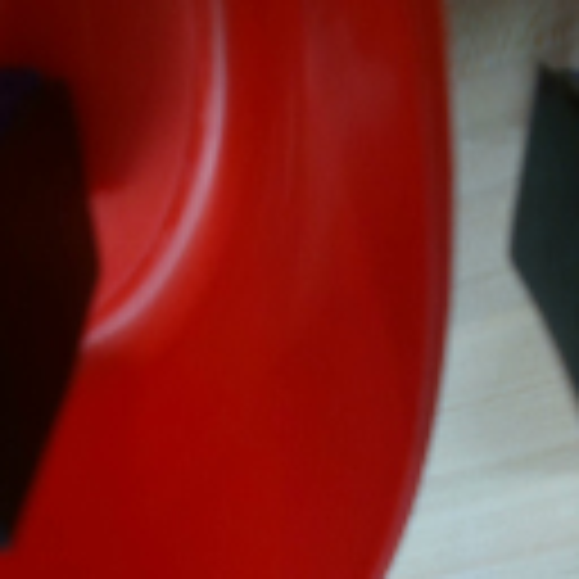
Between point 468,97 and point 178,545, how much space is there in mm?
58

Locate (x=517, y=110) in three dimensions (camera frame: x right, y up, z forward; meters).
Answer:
(0.031, 0.018, 0.077)

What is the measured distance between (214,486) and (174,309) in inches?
0.80

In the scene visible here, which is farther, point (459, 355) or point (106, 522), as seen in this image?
point (459, 355)

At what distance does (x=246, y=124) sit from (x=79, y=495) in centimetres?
4.7

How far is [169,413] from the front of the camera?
0.079 metres

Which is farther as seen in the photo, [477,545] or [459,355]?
[477,545]

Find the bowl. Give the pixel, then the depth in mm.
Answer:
(273, 318), 64 mm

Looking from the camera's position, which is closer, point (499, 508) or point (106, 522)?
point (106, 522)

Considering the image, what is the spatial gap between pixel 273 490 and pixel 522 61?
2.04 inches

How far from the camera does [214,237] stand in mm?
74

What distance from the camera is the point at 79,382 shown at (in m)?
0.087

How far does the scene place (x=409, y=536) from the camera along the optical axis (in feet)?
0.456

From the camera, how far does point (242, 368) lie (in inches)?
2.71

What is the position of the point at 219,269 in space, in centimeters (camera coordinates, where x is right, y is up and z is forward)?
(-0.9, 0.2, 7.4)

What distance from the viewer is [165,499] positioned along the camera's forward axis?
76 millimetres

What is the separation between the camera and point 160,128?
0.073m

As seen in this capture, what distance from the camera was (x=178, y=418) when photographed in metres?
0.077
